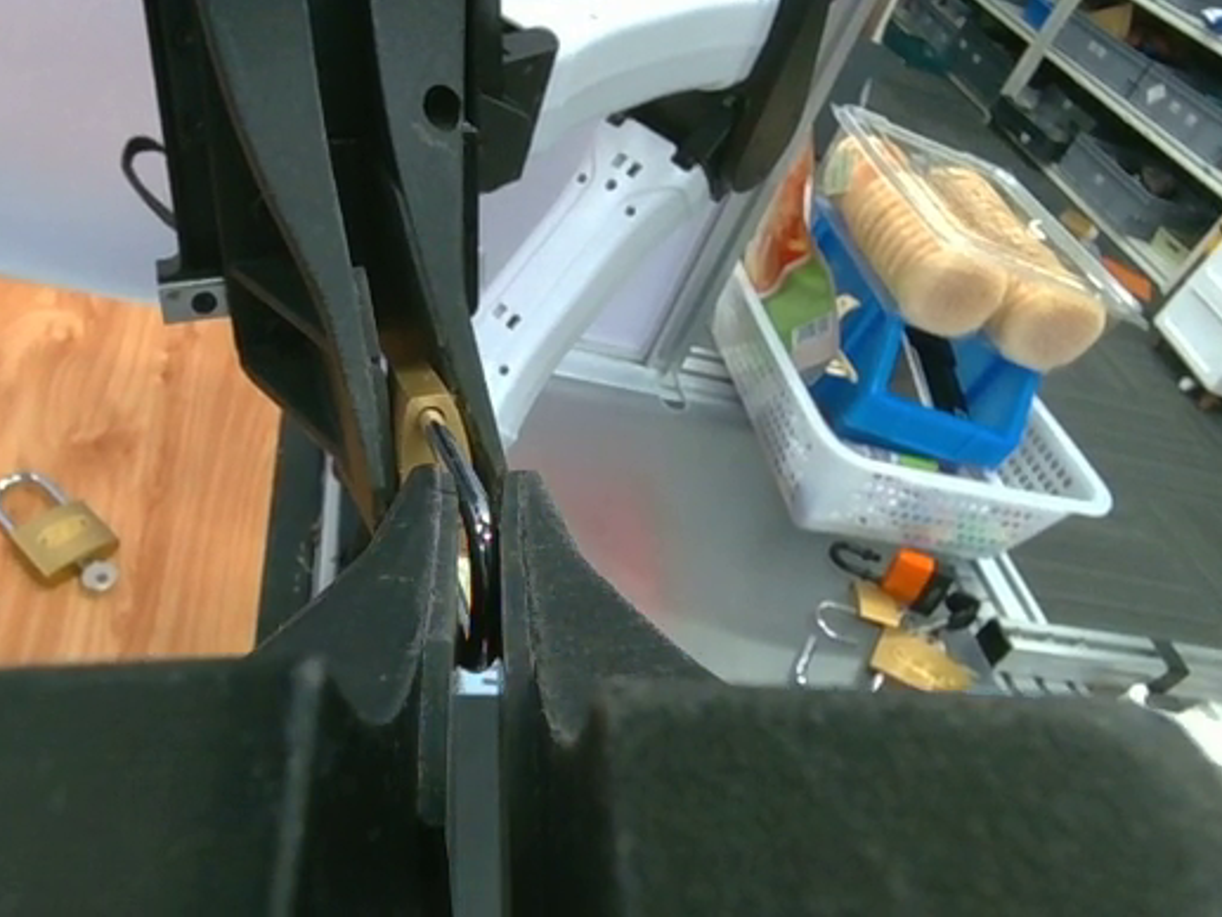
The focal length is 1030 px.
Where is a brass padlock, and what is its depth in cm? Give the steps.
Location: (65, 540)
Edges: (27, 562), (85, 504)
Apparent span = sqrt((85 - 27)^2 + (562 - 504)^2) = 82 px
Actual span ≈ 4.6 cm
Distance = focal length * actual span / apparent span = 1030 * 4.6 / 82 = 57.8 cm
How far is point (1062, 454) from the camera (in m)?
0.837
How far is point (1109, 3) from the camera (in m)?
4.517
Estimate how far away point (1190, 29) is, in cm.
403.6
